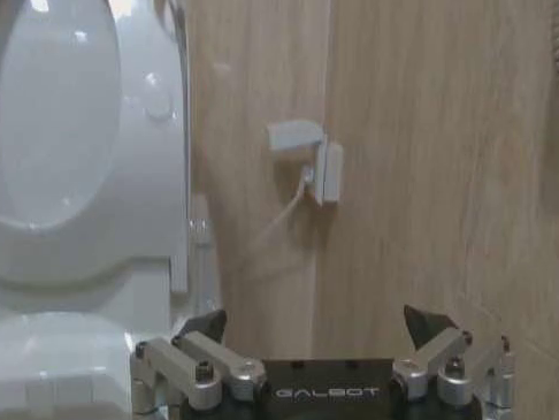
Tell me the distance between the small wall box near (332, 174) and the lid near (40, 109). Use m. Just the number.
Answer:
0.501
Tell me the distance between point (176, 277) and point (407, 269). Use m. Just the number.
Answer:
0.311
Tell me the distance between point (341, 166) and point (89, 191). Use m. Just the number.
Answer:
0.459
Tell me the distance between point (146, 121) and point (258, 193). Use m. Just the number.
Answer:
0.397
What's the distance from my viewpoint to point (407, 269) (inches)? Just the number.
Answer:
20.4
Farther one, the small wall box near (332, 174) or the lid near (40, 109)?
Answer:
small wall box
